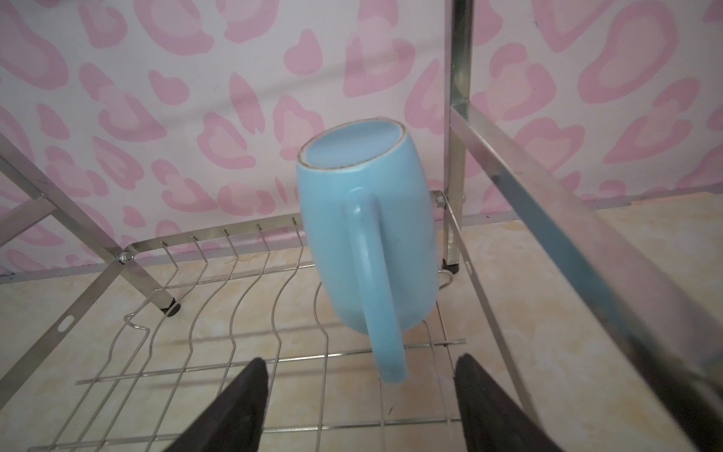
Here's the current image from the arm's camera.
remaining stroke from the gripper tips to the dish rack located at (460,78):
4.2 inches.
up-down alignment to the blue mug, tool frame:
1.3 inches up.
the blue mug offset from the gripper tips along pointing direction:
1.3 inches.
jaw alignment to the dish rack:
2.4 inches to the right; 3.7 inches up.
